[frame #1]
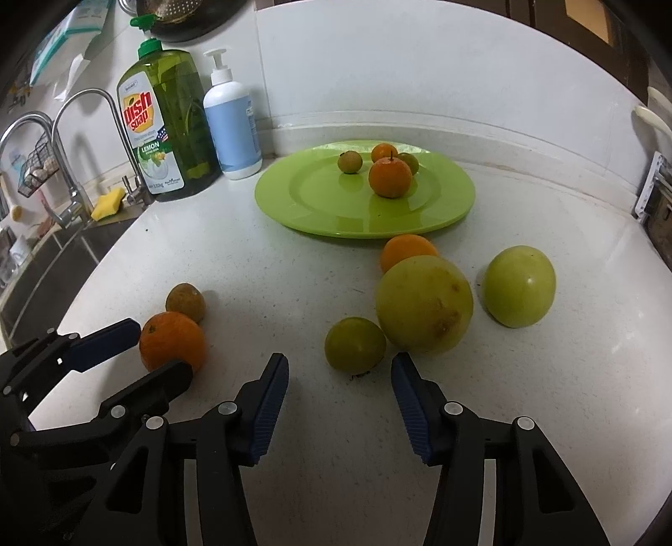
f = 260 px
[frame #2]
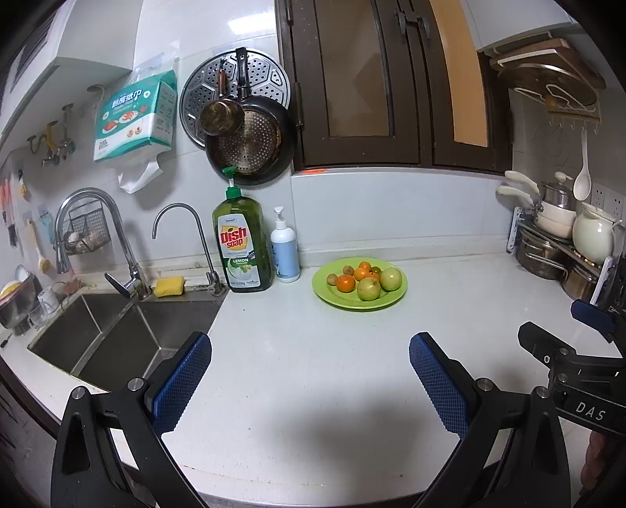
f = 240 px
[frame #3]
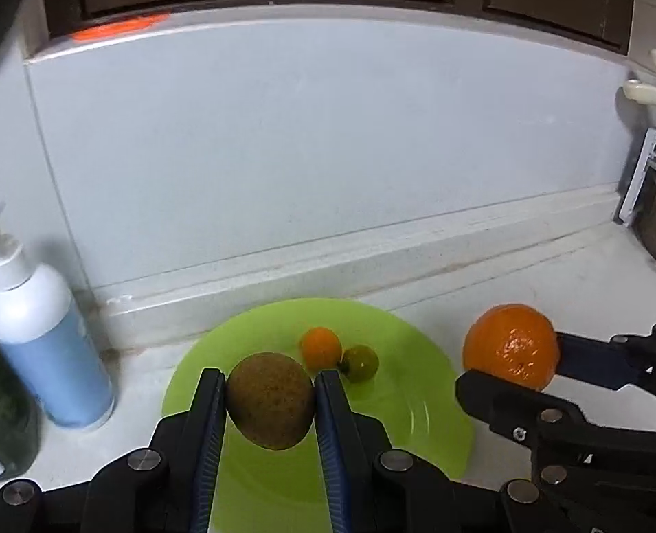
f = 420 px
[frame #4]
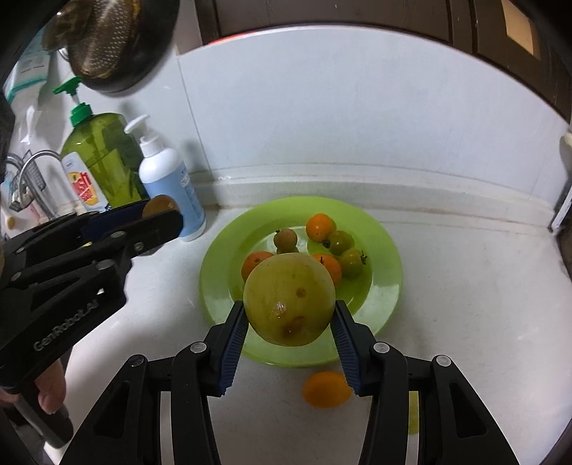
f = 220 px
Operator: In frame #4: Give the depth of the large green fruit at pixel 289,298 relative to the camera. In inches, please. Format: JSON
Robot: {"result_in": 3.7}
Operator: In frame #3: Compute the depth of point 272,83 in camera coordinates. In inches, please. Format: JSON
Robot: {"result_in": 10.6}
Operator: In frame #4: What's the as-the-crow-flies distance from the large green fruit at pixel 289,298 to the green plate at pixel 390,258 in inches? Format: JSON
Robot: {"result_in": 6.7}
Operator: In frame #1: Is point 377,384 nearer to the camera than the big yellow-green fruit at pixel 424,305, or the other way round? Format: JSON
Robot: {"result": "big yellow-green fruit at pixel 424,305"}
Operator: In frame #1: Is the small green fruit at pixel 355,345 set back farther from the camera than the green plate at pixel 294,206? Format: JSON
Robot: {"result": false}
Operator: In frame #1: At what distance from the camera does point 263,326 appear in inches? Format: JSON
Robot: {"result_in": 6.0}
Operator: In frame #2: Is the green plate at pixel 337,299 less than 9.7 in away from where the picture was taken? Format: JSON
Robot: {"result": false}
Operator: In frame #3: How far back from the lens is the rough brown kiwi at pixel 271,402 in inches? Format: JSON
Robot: {"result_in": 4.2}
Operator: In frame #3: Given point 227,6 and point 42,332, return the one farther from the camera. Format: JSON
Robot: {"result": "point 227,6"}
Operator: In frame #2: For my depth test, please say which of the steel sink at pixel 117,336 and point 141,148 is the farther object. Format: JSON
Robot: {"result": "steel sink at pixel 117,336"}
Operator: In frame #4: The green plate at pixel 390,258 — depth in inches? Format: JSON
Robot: {"result_in": 8.8}
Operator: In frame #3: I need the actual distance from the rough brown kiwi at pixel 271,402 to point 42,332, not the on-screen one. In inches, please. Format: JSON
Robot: {"result_in": 6.8}
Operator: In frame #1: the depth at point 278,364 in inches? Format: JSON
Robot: {"result_in": 4.3}
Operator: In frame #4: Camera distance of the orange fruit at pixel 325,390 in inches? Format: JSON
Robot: {"result_in": 5.4}
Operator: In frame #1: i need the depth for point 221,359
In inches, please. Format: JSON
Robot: {"result_in": 5.5}
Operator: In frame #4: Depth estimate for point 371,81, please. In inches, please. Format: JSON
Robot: {"result_in": 7.3}
